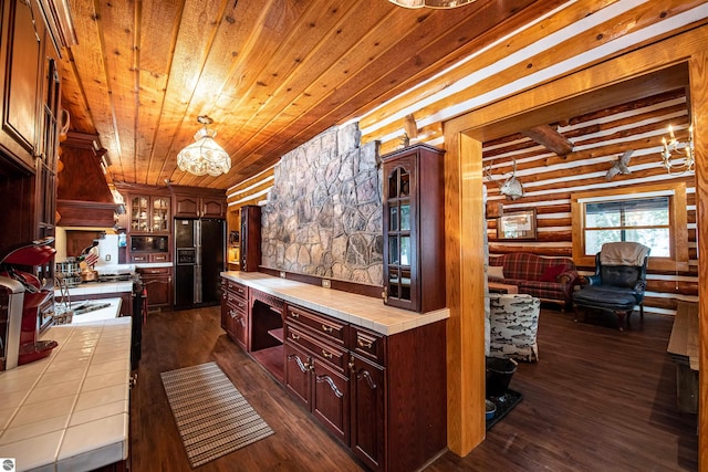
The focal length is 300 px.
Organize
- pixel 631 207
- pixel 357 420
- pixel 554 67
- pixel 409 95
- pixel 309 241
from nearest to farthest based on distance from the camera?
pixel 554 67 → pixel 357 420 → pixel 409 95 → pixel 309 241 → pixel 631 207

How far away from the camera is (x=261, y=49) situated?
6.17ft

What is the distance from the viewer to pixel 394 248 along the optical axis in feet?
7.20

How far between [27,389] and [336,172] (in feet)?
8.45

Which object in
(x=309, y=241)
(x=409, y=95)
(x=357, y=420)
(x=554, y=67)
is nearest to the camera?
(x=554, y=67)

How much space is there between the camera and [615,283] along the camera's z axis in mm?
5246

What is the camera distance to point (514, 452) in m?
2.02

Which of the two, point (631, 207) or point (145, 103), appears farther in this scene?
point (631, 207)

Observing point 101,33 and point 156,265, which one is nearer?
point 101,33

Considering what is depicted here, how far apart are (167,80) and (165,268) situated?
500 centimetres

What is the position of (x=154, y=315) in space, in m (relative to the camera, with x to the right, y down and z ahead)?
(-3.86, 1.54, 5.71)

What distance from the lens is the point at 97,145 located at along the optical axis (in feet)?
11.5

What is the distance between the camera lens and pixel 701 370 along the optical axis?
47.9 inches

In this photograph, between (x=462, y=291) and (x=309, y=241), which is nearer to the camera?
(x=462, y=291)

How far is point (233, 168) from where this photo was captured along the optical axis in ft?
15.8

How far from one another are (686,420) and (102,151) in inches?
242

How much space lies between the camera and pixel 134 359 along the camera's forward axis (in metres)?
3.36

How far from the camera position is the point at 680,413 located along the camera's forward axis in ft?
7.81

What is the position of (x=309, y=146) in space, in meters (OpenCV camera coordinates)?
(-0.54, -1.09, 3.59)

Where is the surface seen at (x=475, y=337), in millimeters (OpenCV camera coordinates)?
(853, 717, 2082)

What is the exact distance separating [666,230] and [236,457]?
23.9 feet

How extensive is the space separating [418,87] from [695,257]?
19.9 ft

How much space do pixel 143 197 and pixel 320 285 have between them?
518 cm
